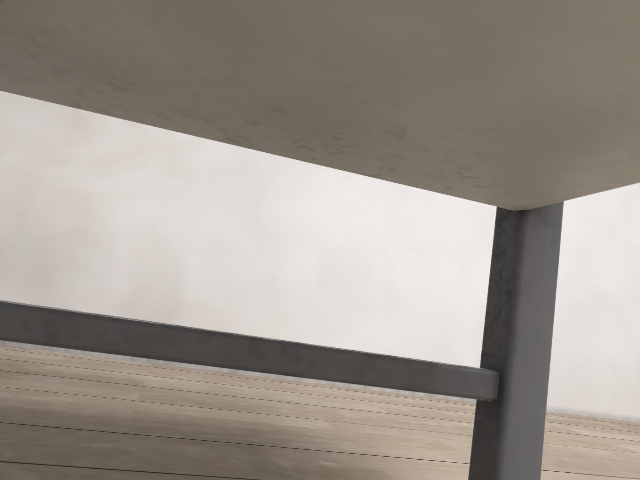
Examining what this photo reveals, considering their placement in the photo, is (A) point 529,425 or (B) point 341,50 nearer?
(B) point 341,50

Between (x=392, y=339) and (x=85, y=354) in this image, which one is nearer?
(x=85, y=354)

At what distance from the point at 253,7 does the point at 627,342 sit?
3255mm

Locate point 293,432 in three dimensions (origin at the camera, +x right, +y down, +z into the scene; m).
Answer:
(-0.071, 0.518, 1.372)

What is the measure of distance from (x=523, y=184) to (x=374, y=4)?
1.499 ft

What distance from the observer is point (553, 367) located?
2822 millimetres

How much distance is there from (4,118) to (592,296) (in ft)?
10.320

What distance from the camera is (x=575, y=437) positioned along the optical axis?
6.683 feet

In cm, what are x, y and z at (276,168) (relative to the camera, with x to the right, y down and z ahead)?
(-21.4, -35.2, 251.3)

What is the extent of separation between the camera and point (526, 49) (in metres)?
0.410

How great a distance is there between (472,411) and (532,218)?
66.51 inches

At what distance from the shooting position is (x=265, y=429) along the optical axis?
135.7 centimetres

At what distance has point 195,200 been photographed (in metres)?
2.391

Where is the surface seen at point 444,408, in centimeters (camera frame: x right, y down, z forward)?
(55.7, 75.3, 227.9)

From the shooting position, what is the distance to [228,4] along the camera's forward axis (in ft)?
1.352

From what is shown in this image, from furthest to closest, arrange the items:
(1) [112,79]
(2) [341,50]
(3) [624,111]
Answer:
1. (1) [112,79]
2. (3) [624,111]
3. (2) [341,50]

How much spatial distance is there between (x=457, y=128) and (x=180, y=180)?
1.976 m

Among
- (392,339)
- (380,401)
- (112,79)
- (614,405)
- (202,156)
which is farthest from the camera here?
(614,405)

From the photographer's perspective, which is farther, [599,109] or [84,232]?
[84,232]

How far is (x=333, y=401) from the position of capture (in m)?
1.994

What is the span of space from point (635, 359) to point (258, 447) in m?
2.691

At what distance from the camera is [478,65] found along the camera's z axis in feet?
1.460

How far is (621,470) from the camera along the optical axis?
5.060ft
